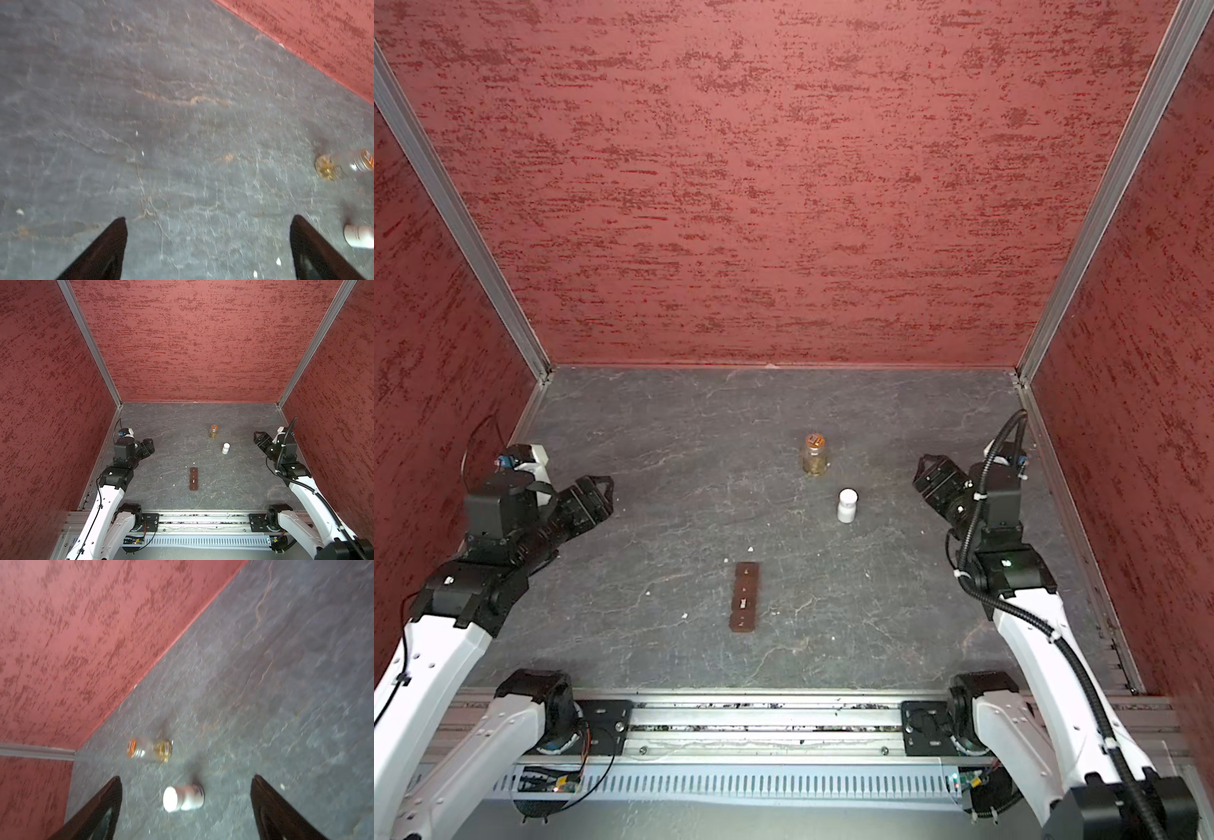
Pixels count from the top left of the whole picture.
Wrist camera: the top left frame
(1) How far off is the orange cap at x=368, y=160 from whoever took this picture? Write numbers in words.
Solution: Fifteen inches
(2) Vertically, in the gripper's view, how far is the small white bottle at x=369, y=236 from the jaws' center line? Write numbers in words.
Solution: Down by eleven inches
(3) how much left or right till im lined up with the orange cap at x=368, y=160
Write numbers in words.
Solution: Right by twelve inches
